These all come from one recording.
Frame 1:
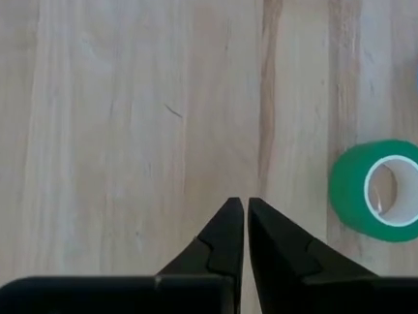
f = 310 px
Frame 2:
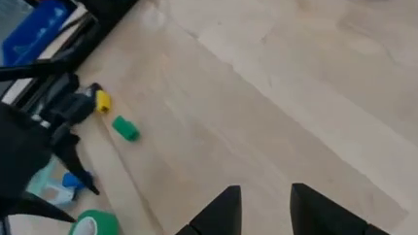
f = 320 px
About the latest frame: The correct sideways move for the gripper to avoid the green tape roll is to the right.
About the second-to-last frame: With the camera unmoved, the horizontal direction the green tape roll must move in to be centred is left.
